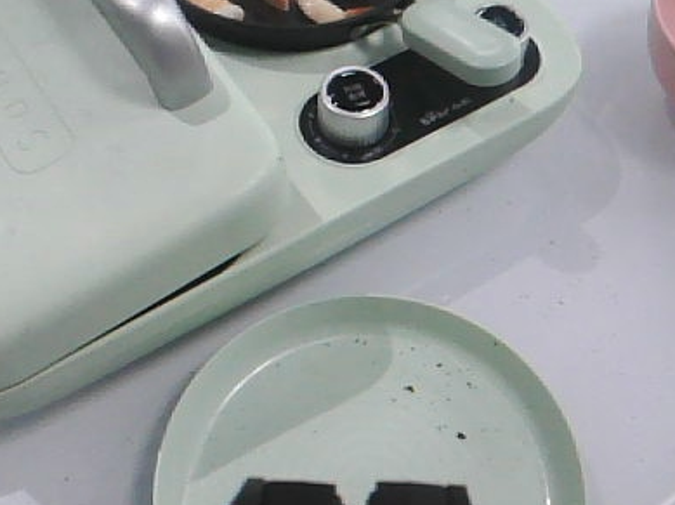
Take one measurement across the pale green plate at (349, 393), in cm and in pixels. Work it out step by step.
Real size ≈ 18.2 cm
Edge pixels: (172, 417), (580, 476)
Apparent size = √((580 − 172)² + (476 − 417)²) = 412 px
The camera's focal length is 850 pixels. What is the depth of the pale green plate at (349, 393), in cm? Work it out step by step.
Depth = focal length × real size ÷ apparent size = 850 × 18.2 ÷ 412 = 37.5 cm
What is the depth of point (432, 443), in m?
0.392
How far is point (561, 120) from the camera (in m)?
0.497
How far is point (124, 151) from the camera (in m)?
0.339
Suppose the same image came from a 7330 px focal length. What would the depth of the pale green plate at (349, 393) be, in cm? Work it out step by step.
Depth = focal length × real size ÷ apparent size = 7330 × 18.2 ÷ 412 = 323.8 cm
